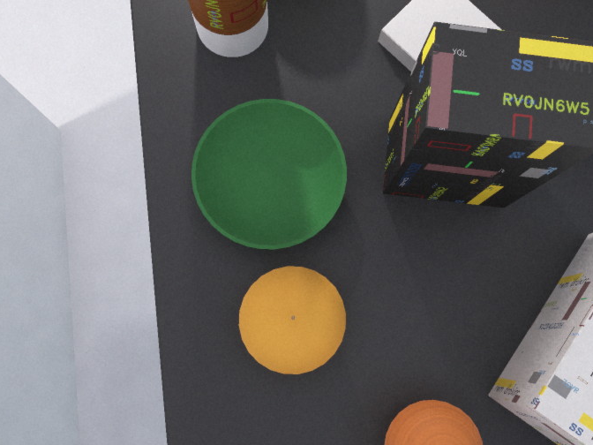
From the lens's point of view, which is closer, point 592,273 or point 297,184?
point 592,273

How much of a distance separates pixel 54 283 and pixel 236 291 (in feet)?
2.176

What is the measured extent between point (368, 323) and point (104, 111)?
0.859 m

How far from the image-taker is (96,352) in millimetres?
1136

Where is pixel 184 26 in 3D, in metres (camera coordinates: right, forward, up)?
(-0.093, 0.551, 0.164)

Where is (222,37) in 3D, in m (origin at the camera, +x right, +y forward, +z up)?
(-0.057, 0.512, 0.144)

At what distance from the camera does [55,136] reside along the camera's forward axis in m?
1.170

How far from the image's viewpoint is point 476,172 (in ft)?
1.434

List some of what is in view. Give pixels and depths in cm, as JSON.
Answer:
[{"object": "bowl", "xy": [268, 174], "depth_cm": 52.5}, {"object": "box", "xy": [493, 115], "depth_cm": 36.4}]

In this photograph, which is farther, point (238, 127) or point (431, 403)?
point (238, 127)

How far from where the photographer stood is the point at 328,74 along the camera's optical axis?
1.788ft

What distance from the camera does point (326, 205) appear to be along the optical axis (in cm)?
50.9

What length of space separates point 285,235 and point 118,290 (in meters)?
0.724

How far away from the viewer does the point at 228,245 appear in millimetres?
519

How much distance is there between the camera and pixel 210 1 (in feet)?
1.504

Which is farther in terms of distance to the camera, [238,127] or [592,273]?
[238,127]

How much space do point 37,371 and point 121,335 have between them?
0.194 m

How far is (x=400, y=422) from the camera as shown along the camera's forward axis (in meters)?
0.454
